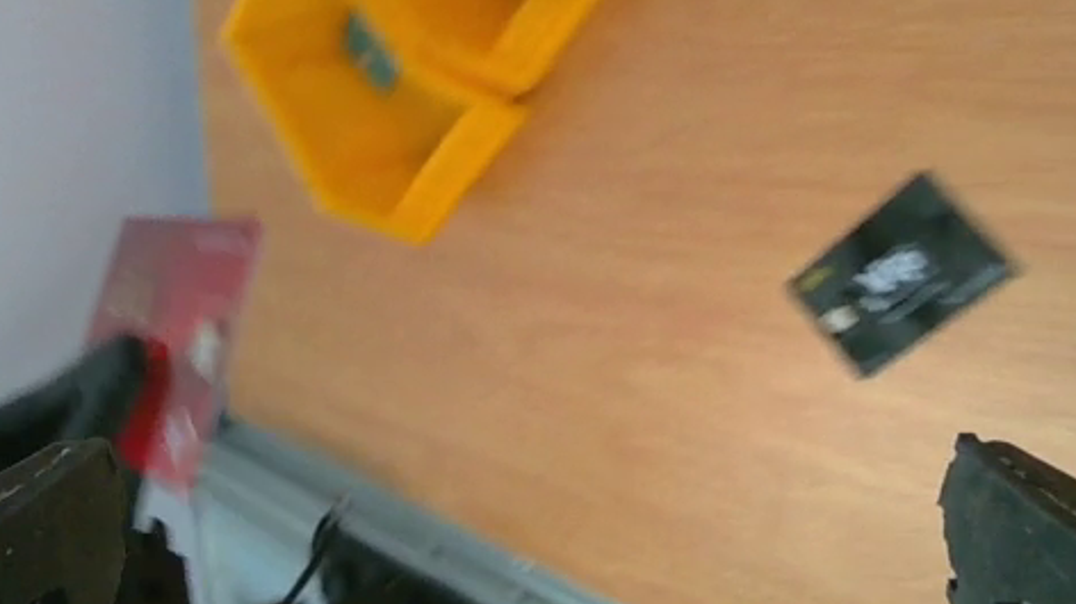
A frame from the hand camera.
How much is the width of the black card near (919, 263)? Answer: 52 mm
